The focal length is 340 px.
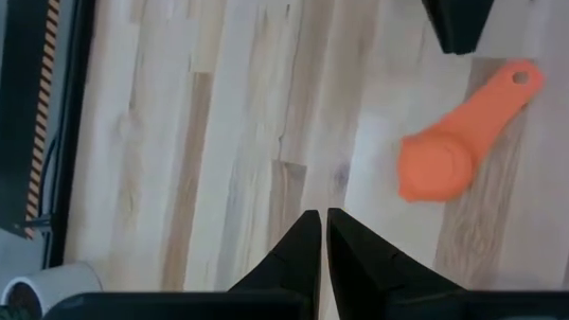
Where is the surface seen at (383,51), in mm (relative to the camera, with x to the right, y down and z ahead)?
(91, -101, 317)

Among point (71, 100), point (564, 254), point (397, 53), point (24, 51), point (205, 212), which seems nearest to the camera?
point (564, 254)

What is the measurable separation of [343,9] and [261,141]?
6.14 inches

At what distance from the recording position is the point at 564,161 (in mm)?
256

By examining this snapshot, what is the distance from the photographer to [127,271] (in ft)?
1.485

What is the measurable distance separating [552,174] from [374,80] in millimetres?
162

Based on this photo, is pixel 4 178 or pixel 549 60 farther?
pixel 4 178

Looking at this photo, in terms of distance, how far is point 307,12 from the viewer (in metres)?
0.351

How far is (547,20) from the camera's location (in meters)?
0.263

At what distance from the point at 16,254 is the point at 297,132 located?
242.8 cm

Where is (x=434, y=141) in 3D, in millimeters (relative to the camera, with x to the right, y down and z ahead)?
(124, -15, 280)

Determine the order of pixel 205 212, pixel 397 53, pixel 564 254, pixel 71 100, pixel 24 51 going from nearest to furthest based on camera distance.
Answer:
1. pixel 564 254
2. pixel 397 53
3. pixel 205 212
4. pixel 71 100
5. pixel 24 51

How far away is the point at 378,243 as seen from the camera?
0.256ft

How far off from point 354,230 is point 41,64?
96.25 inches

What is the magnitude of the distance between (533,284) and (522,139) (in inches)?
4.50

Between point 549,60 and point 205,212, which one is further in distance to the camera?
point 205,212

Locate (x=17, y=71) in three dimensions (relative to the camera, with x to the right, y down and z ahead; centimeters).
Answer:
(-162.8, -53.9, 209.9)

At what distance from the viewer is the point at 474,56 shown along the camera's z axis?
0.284m

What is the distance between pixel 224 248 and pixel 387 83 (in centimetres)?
24.7

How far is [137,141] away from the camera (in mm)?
450

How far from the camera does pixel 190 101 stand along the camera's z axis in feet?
1.356

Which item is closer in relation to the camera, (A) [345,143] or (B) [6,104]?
(A) [345,143]

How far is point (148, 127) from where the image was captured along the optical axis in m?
0.441
